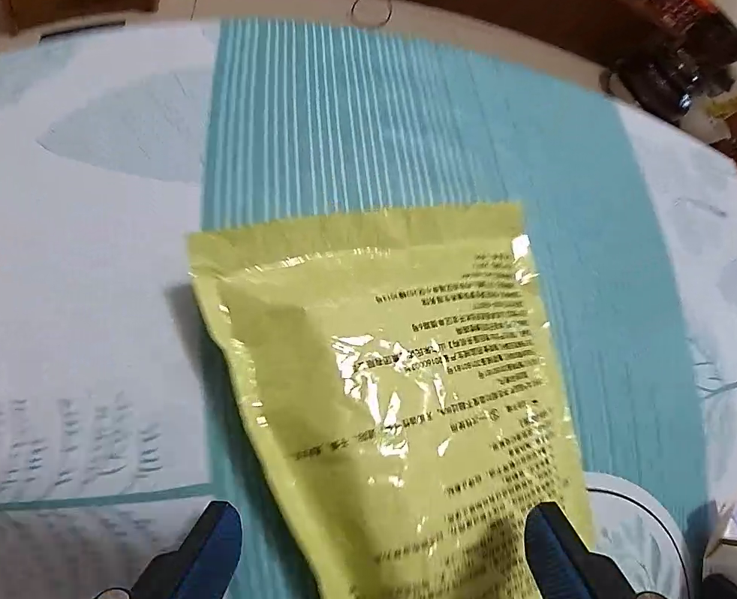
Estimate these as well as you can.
* **pixel (482, 250) depth (from camera):** 6 inches.
* **Distance (pixel (532, 548), pixel (176, 462)):** 4 inches.
* **camera depth of pixel (711, 528):** 6 inches.
* **pixel (470, 278) camera range:** 5 inches.
* **pixel (532, 548) depth from viewpoint:** 4 inches.
* **farther item, pixel (176, 462) vs pixel (275, 126):** Pixel (275, 126).
